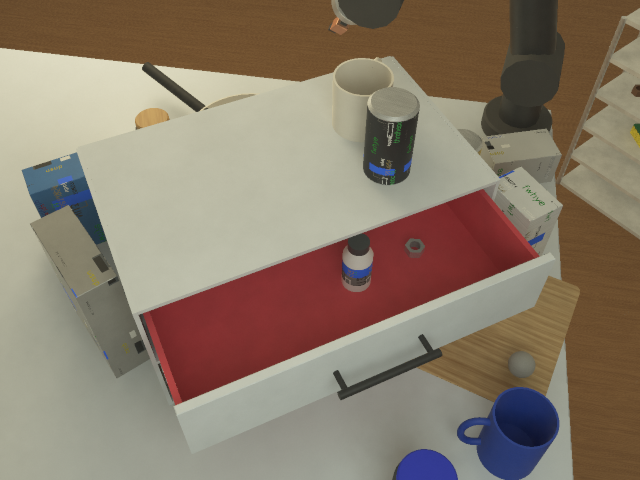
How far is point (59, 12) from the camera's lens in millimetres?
3245

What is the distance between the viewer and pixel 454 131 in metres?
0.988

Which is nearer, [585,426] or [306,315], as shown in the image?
[306,315]

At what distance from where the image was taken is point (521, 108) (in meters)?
1.277

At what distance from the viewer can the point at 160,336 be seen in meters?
0.907

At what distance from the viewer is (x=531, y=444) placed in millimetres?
946

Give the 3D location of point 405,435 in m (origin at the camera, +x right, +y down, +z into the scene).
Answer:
(0.122, 0.279, 0.958)

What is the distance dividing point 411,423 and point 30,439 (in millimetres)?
545

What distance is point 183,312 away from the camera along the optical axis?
931mm

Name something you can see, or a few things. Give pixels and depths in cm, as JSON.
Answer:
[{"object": "mug", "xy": [521, 426], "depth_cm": 95.4}, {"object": "ball", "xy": [521, 364], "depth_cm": 98.6}]

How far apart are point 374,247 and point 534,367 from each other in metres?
0.296

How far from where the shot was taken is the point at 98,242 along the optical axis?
1171mm

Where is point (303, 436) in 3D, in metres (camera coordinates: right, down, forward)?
(-0.024, 0.281, 0.957)

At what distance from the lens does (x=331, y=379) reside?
2.704 feet

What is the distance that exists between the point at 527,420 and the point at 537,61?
0.619 meters

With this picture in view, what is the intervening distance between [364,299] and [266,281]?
0.143 meters

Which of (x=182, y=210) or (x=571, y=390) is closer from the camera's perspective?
(x=182, y=210)

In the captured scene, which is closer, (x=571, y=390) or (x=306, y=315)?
(x=306, y=315)
